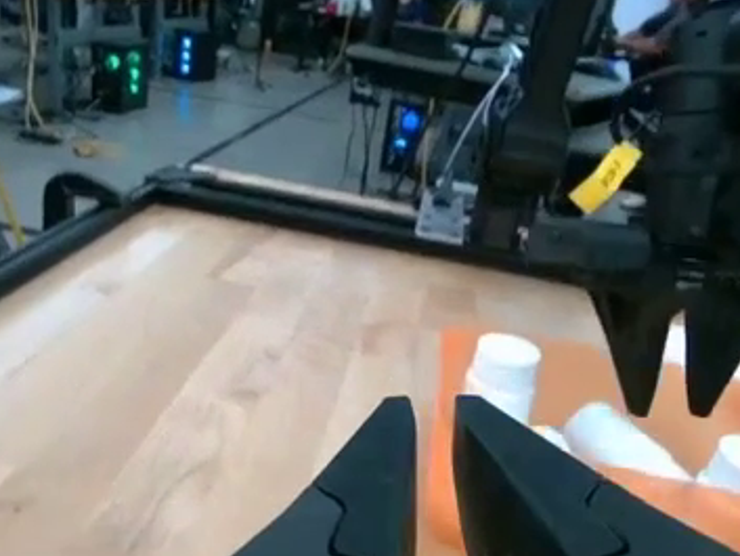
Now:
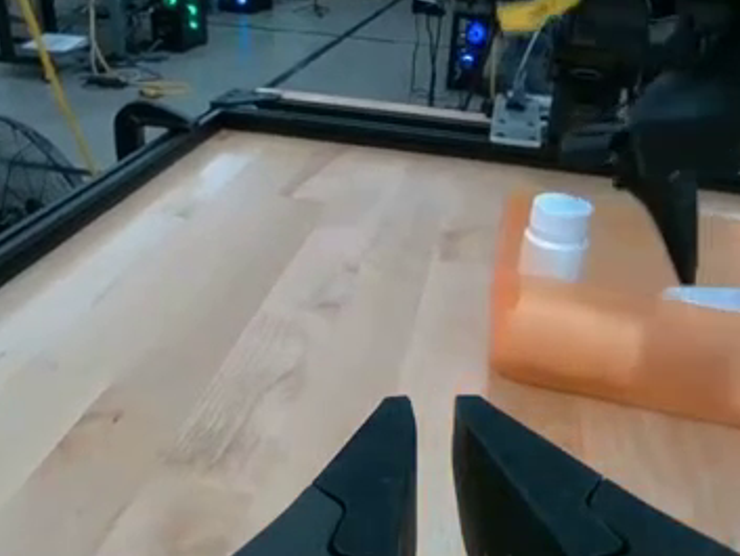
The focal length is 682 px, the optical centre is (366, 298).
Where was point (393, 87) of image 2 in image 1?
[327, 164]
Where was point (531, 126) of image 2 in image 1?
[455, 223]
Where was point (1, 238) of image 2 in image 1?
out of view
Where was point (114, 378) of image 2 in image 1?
[20, 463]
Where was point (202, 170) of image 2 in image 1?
[130, 246]
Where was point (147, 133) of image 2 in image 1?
[77, 204]
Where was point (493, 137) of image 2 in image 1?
[418, 231]
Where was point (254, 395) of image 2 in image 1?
[166, 486]
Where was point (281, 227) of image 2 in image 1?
[207, 310]
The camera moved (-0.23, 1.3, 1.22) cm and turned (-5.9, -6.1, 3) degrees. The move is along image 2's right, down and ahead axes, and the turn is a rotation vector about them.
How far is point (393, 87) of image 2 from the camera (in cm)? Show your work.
In image 1: (327, 164)
Lens distortion: small
Without the rotation = (327, 164) rotated by (5.9, 6.1, -3) degrees = (391, 90)
Parallax in y = 90 - 87 = 3 px, too small to triangulate
Estimated depth ≈ 337.2 cm
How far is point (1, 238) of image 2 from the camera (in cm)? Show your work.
In image 1: out of view, so can't triangulate
Estimated depth ≈ 44.0 cm
